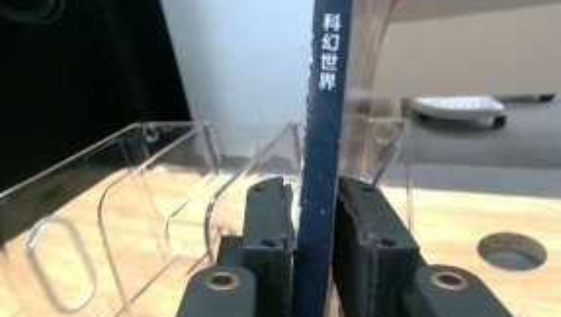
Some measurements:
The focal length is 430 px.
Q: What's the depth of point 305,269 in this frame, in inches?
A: Roughly 3.3 inches
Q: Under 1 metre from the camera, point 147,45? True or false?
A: False
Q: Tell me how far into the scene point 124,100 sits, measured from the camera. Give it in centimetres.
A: Roughly 165.7 centimetres
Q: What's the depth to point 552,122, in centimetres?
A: Roughly 185.3 centimetres
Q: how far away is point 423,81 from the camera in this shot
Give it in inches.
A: Roughly 58.4 inches
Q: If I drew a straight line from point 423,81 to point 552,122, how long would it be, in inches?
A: Roughly 30.8 inches
